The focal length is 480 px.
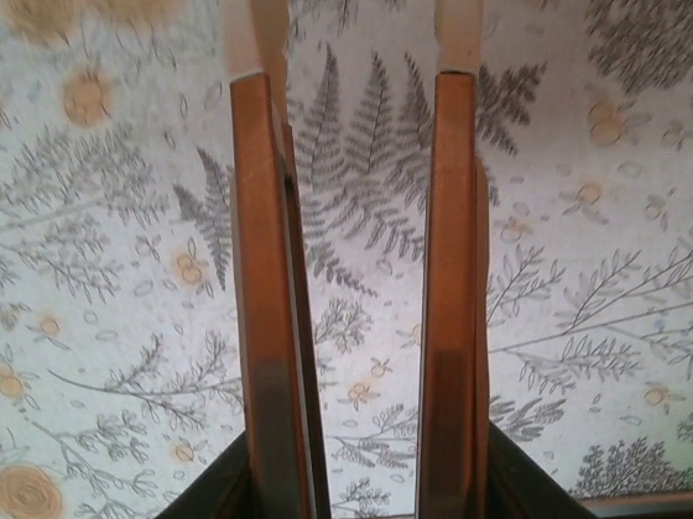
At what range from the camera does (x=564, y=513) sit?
0.061 meters

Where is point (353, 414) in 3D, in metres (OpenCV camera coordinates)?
(0.003, 0.073, 0.223)

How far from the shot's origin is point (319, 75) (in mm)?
191

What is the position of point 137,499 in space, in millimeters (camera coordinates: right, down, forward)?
(-109, 126, 248)

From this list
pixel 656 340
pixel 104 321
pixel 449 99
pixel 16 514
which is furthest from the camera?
pixel 16 514

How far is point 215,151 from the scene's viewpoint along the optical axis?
20.2 centimetres

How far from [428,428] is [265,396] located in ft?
0.085

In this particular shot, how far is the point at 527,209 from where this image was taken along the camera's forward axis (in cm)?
19.3

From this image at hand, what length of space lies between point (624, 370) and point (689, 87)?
0.116m

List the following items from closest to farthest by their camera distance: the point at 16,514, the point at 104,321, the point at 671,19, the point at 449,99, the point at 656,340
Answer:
the point at 449,99, the point at 671,19, the point at 656,340, the point at 104,321, the point at 16,514

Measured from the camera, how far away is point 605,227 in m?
0.192

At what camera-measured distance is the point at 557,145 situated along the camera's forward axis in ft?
0.612

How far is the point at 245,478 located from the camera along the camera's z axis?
0.250ft

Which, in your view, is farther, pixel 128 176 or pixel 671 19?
pixel 128 176

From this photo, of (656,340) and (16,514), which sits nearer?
(656,340)

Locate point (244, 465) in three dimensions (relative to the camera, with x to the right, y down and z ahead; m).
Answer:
(-0.017, 0.034, 0.078)

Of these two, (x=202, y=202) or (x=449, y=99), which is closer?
(x=449, y=99)

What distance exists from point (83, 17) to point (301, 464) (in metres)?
0.202

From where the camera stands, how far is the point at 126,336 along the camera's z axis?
22.7cm

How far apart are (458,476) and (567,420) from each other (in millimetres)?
169

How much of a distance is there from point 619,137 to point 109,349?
24.0cm

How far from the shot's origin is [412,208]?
198 mm

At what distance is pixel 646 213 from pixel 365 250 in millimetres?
114
